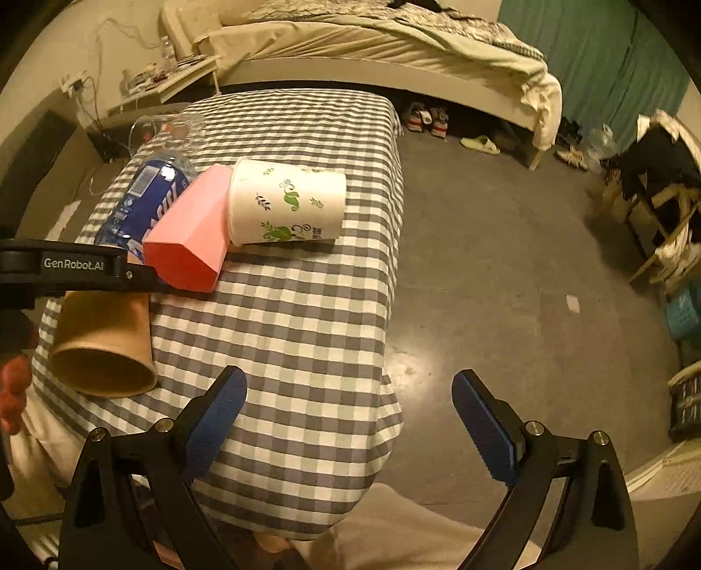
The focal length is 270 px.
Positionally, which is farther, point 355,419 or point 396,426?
point 396,426

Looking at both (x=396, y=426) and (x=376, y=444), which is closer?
(x=376, y=444)

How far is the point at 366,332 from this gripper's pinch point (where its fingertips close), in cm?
5.9

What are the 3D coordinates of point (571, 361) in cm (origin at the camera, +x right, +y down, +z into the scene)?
(78.9, 24.0, 69.7)

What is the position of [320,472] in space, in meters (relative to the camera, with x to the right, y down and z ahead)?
(-0.018, 0.110, 0.141)

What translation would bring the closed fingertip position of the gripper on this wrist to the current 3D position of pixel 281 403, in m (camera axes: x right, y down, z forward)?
(-0.045, 0.033, 0.031)

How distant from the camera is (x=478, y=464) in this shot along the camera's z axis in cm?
56.8

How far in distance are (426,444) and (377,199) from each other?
0.617 meters

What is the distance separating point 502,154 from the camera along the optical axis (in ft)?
4.079

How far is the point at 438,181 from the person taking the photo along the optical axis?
1050 mm

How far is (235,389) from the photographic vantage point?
0.319 ft

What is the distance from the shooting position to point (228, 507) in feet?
0.401

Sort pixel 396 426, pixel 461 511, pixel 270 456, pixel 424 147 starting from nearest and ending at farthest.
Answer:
pixel 270 456
pixel 396 426
pixel 461 511
pixel 424 147

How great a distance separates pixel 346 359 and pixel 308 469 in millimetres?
78

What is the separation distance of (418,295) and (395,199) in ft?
1.771

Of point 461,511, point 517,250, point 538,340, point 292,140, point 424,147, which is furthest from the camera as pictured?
point 424,147

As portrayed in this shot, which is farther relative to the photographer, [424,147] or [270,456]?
[424,147]

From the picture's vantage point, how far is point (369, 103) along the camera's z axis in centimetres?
35.6

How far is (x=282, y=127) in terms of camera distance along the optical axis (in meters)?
0.310

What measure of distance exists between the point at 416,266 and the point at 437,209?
294 mm

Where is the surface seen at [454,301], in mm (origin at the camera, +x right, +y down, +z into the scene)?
(321, 22, 788)

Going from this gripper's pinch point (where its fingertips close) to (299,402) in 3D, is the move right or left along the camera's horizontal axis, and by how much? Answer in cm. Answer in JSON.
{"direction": "left", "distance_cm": 3.3}

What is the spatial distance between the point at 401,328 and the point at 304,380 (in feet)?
1.974

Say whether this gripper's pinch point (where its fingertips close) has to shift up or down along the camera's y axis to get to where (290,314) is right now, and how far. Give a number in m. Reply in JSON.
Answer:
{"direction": "up", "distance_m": 0.022}

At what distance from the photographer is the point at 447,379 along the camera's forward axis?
0.678 meters

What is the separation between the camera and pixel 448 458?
1.901 ft

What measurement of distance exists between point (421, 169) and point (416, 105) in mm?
484
